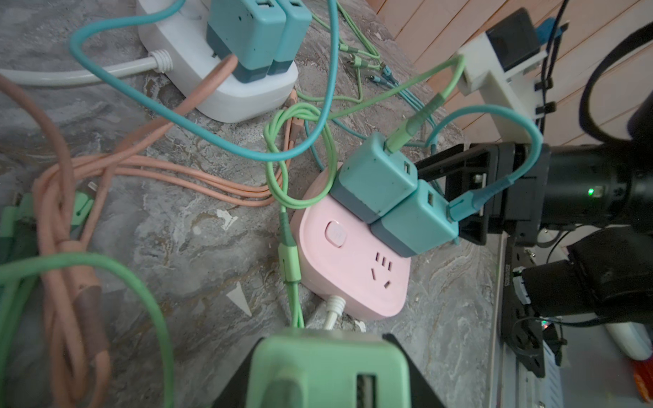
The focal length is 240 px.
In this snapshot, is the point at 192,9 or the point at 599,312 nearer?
the point at 192,9

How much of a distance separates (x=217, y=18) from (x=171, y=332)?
0.570 ft

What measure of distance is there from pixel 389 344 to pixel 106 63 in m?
0.220

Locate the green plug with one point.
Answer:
[315,383]

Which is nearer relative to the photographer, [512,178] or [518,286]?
[512,178]

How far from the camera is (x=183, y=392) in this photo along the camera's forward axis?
111 millimetres

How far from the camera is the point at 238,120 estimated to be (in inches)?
7.38

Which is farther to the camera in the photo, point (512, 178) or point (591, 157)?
point (591, 157)

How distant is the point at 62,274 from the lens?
89 millimetres

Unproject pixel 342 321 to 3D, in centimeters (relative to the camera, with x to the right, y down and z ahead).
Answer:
(1.1, 8.0, 17.2)

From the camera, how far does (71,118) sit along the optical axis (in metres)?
0.133

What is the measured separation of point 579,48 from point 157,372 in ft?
2.381

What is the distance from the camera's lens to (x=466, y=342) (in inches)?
9.46

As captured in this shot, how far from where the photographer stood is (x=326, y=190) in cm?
16.2

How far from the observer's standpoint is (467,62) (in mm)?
179

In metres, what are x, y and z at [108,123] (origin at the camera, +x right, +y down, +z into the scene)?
(-0.129, -0.044, 0.142)

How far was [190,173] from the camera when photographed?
0.484 feet

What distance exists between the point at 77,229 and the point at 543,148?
26.4 cm
